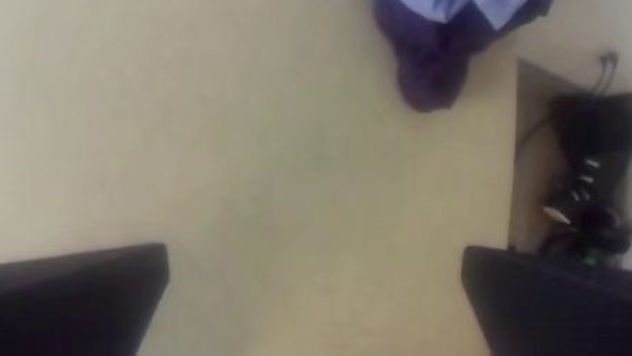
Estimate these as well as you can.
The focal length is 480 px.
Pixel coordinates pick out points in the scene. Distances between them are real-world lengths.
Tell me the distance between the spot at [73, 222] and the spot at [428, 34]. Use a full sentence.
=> The 3D distance between the spot at [73, 222] and the spot at [428, 34] comes to 269mm.
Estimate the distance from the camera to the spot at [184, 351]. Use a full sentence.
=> The z-distance from the camera to the spot at [184, 351] is 290mm.
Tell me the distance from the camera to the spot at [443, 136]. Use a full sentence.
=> The spot at [443, 136] is at a depth of 369mm.
